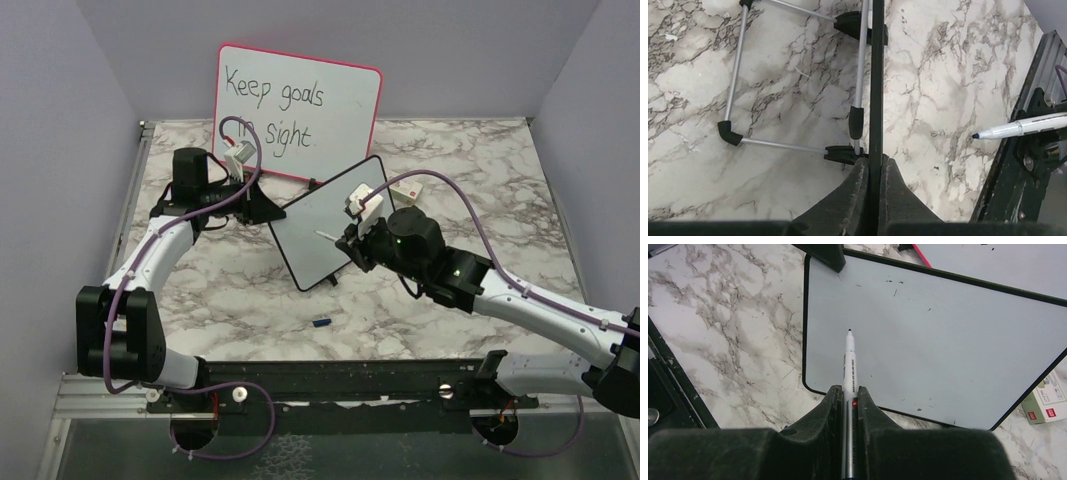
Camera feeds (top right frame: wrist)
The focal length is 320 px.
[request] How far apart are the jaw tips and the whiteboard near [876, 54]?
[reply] The gap is 5.1 cm.
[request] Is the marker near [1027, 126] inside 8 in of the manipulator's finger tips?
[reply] Yes
